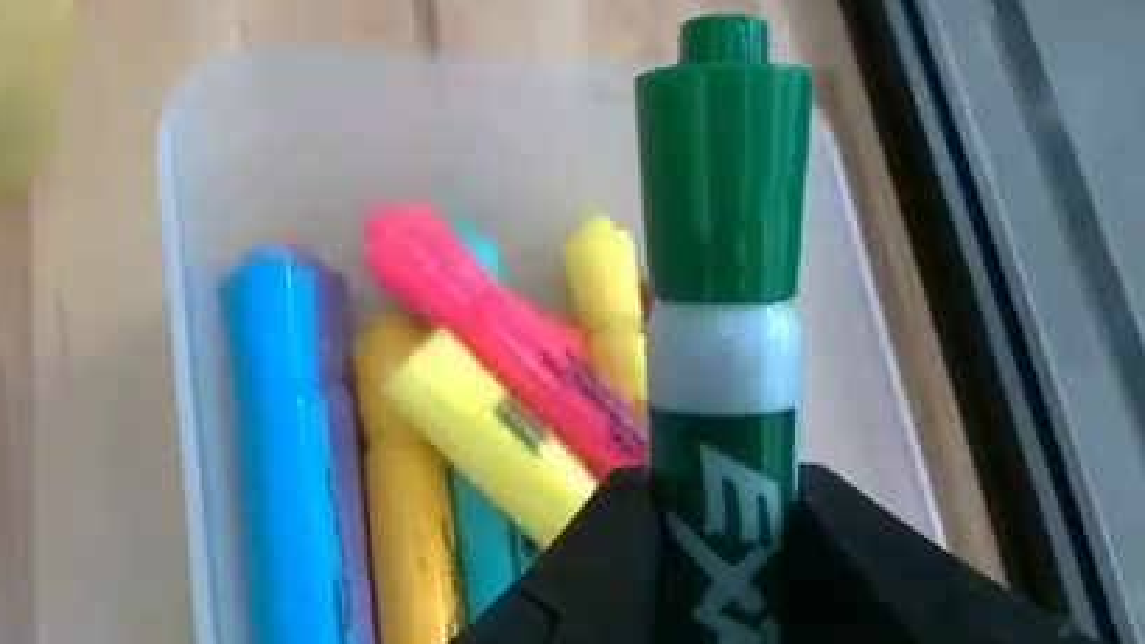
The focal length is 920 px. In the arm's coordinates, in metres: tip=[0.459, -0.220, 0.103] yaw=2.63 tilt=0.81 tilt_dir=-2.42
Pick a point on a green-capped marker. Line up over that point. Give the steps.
Green-capped marker: at (718, 231)
Spot straight below the gripper: (537, 622)
Gap right in the picture ≈ -0.015 m (as if seen from straight overhead; perspective puts the point's pixel right of the landing spot)
Gap up in the picture ≈ 0.020 m
Picture right, in the arm's axes = (cos(yaw), sin(yaw)) = (cos(2.63), sin(2.63)) = (-0.872, 0.490)
Picture up, in the arm's axes = (-sin(yaw), cos(yaw)) = (-0.490, -0.872)
Move = gap right × picture right + gap up × picture up = -0.015 × (-0.872, 0.490) + 0.020 × (-0.490, -0.872) = (0.003, -0.025) m
New position = tip + move = (0.459, -0.220) + (0.003, -0.025) = (0.462, -0.245) m
Distance to move = √(0.003² + (-0.025)²) = 0.025 m
Lined up before the move (within 0.02 m)? 0.025 ≥ 0.02, so no
